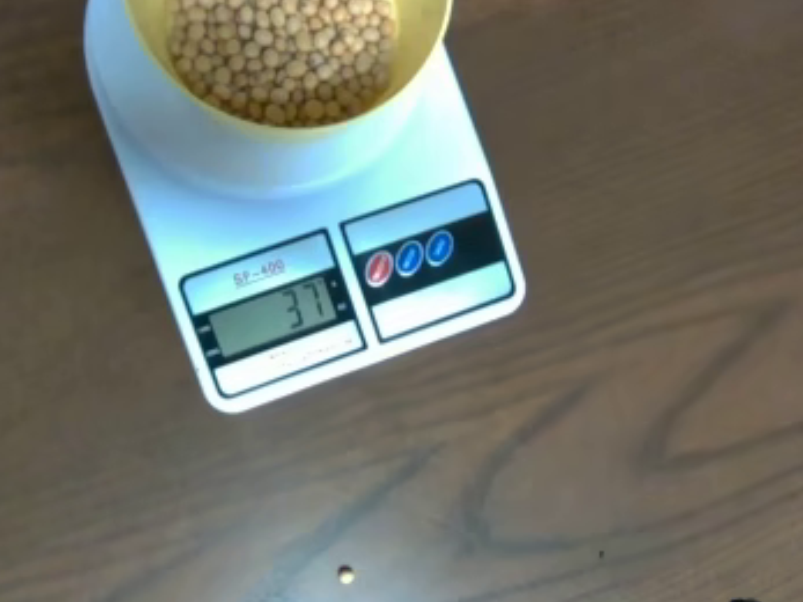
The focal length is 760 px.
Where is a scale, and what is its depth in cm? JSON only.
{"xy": [334, 253], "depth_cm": 32.8}
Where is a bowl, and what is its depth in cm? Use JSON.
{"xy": [149, 24], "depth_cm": 27.6}
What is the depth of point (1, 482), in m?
0.327
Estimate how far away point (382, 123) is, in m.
0.305
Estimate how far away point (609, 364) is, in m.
0.363
